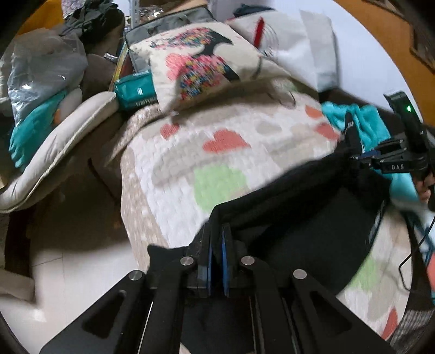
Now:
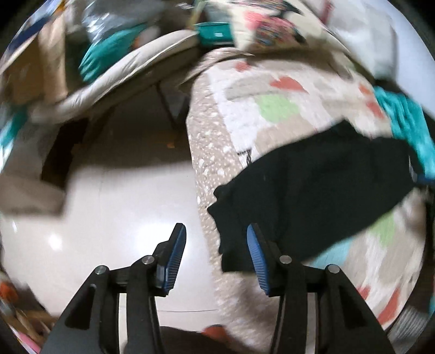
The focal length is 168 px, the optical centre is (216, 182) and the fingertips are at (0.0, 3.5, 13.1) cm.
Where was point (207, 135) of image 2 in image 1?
[143, 240]
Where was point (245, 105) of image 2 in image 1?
[178, 192]
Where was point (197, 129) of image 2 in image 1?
[132, 230]
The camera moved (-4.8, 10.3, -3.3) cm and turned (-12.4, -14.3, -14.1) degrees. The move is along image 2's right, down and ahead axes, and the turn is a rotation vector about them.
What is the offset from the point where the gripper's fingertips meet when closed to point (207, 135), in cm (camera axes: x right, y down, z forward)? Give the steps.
Same point in image 1: (143, 240)
Lens distortion: too large to triangulate
Estimated depth ≈ 30.8 cm
Right of the camera ≈ -1.7 cm
Down from the camera ≈ -9.0 cm
Offset = (right, down, depth) - fingertips = (-1.7, -9.0, 30.8) - (0.0, 3.5, 13.1) = (-1.7, -12.5, 17.7) cm
Would closing now pinch that exact spot? no
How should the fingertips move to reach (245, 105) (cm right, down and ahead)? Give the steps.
Same point in image 1: (178, 192)
Lens distortion: too large to triangulate
Estimated depth ≈ 30.3 cm
Right of the camera ≈ 5.8 cm
Down from the camera ≈ -15.2 cm
Offset = (right, down, depth) - fingertips = (5.8, -15.2, 30.3) - (0.0, 3.5, 13.1) = (5.8, -18.7, 17.2) cm
Would closing now pinch that exact spot? no
